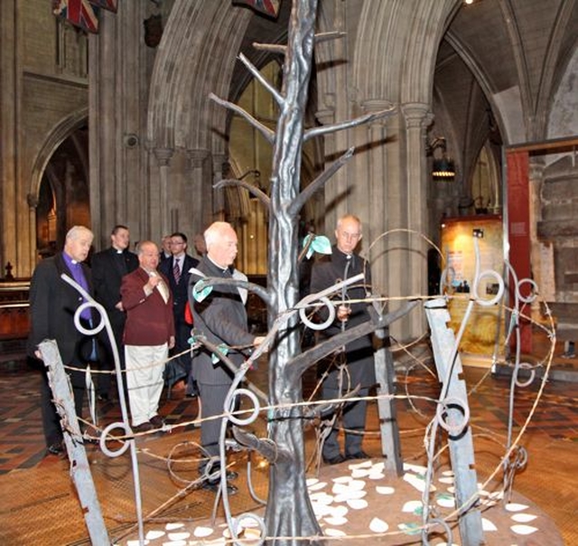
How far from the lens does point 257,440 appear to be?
1662 mm

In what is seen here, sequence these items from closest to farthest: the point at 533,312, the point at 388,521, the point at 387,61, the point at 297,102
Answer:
the point at 297,102
the point at 388,521
the point at 387,61
the point at 533,312

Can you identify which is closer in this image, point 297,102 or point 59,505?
point 297,102

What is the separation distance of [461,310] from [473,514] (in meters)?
6.34

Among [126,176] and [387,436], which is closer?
[387,436]

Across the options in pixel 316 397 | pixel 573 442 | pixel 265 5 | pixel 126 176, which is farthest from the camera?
pixel 126 176

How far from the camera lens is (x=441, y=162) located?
42.2 ft

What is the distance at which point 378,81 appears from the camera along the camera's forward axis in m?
6.93

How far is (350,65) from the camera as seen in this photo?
705 cm

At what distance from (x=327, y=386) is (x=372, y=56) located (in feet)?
15.5

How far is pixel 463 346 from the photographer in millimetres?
7812

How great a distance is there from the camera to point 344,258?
3.34 meters

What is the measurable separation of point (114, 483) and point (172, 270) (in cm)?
278

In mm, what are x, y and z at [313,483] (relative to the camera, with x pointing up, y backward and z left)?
(-927, -2764, -110)

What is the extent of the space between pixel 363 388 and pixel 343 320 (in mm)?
865

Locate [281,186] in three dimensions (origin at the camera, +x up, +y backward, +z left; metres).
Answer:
(0.26, -1.89, 0.02)

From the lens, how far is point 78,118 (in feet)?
64.2

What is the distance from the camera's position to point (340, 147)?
692cm

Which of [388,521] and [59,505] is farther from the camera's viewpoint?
[59,505]

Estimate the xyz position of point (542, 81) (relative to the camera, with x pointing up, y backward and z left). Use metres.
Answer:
(3.56, -11.66, -4.72)

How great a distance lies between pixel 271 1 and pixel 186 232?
3728mm

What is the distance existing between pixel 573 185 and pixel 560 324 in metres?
2.67

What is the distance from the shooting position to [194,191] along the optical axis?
10.2 metres
